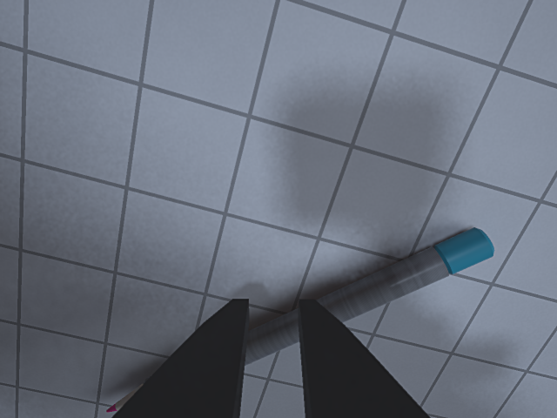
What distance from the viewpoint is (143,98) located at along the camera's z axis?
0.296 ft

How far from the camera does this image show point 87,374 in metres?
0.123

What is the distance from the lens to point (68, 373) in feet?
0.403

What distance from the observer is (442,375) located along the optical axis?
0.123 metres

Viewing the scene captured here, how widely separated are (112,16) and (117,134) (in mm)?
29

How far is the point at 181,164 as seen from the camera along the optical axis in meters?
0.096

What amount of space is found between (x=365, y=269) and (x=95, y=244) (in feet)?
0.277

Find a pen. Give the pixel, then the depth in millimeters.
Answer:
[370,292], 100 millimeters

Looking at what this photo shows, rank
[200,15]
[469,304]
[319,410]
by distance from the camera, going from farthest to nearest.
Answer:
1. [469,304]
2. [200,15]
3. [319,410]

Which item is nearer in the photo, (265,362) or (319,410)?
(319,410)

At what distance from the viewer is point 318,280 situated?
10.9cm

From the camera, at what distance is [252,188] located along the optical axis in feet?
0.323

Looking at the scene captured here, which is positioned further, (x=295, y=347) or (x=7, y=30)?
(x=295, y=347)

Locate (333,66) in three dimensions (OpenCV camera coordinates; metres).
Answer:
(0.014, -0.036, 0.087)

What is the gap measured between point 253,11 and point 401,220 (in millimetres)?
69

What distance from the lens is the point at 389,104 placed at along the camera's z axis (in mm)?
90

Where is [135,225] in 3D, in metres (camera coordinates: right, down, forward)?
(-0.043, 0.005, 0.103)

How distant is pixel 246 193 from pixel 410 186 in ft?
0.155
